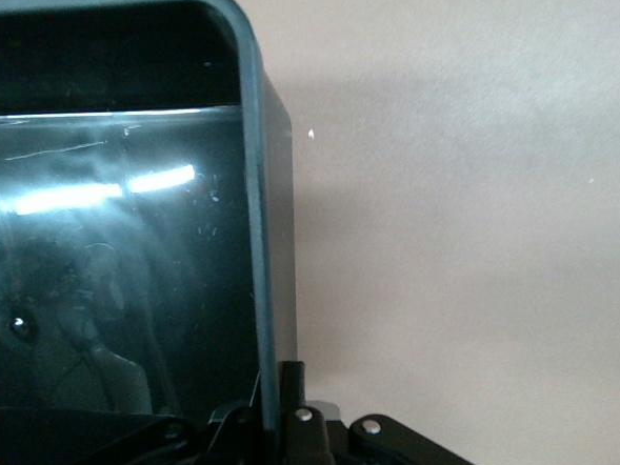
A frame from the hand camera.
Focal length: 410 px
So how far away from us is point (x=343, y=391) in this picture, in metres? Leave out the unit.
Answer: 0.242
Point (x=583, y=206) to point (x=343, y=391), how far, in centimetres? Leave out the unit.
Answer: 16.7
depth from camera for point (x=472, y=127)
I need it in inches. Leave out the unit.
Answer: 8.3
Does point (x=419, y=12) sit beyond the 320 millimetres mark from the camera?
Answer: No
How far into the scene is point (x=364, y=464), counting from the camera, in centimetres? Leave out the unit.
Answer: 10.5
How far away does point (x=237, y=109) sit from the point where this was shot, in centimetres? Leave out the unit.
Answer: 19.5
